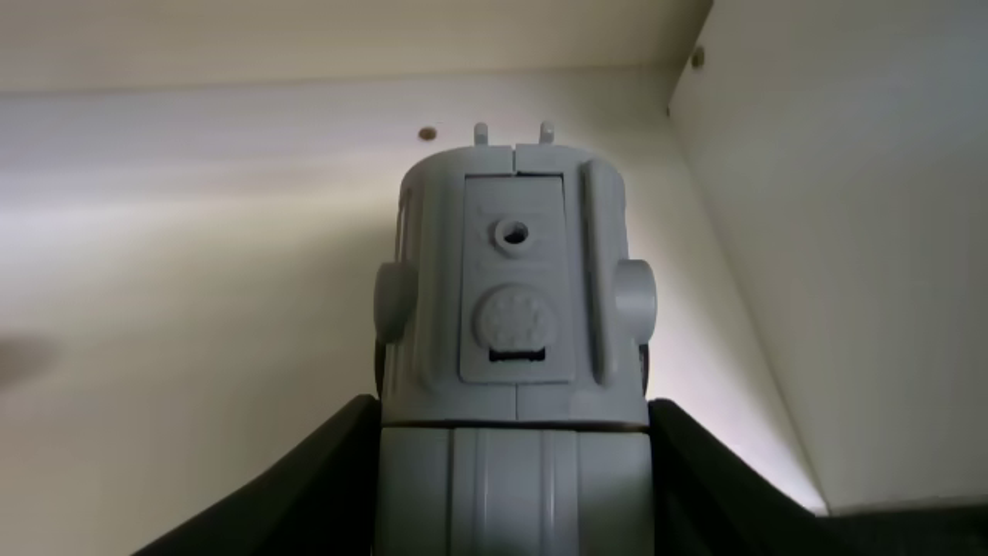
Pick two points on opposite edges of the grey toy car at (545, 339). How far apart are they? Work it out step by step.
Actual size ≈ 4.5 cm
Endpoints: (378, 339), (647, 339)
Size in the image = 647 − 378 = 269 px
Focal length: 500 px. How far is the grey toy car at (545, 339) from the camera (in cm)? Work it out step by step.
Depth = focal length × actual size ÷ size in the image = 500 × 4.5 ÷ 269 = 8.4 cm
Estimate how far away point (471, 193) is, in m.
0.091
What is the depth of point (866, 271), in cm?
13.0
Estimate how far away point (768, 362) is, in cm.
16.6
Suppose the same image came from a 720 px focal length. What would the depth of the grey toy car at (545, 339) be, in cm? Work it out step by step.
Depth = focal length × actual size ÷ size in the image = 720 × 4.5 ÷ 269 = 12.0 cm
